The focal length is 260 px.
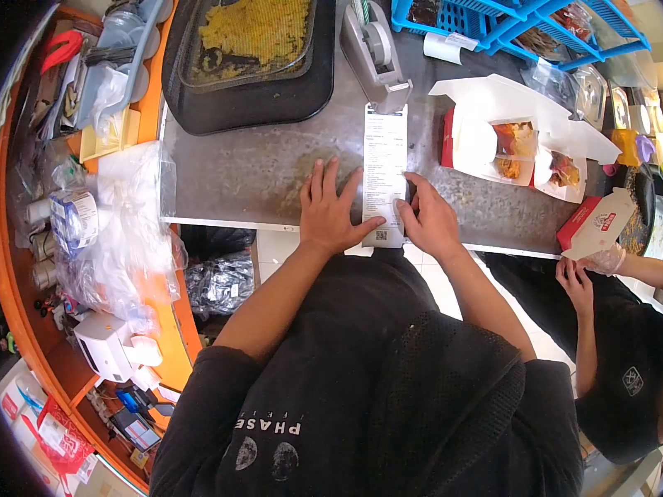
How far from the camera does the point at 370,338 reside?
26.5cm

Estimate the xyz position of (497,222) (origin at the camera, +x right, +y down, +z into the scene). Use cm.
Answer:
(35.0, -5.6, 45.7)

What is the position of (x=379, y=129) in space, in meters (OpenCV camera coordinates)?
(0.083, -0.218, 0.426)

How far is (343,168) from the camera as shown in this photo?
450 mm

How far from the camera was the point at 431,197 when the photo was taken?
1.292 feet

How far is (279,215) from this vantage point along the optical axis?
1.579 ft

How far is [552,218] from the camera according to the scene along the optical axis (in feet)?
1.448

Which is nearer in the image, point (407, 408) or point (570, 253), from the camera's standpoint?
point (407, 408)

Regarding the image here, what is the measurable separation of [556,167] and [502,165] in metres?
0.144

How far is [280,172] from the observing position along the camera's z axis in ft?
1.503

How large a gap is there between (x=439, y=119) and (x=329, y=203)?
26.6 centimetres

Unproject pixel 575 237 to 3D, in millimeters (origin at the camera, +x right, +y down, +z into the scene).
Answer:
(551, -25, 380)

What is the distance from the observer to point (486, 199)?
0.445 m

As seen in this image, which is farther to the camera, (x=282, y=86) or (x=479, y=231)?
(x=479, y=231)

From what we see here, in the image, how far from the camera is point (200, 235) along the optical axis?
1249 mm

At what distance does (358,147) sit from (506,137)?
0.932ft

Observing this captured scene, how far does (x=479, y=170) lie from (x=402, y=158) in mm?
162

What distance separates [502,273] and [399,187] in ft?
3.006

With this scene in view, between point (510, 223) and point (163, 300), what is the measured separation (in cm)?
82.3

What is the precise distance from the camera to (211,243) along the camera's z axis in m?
1.234
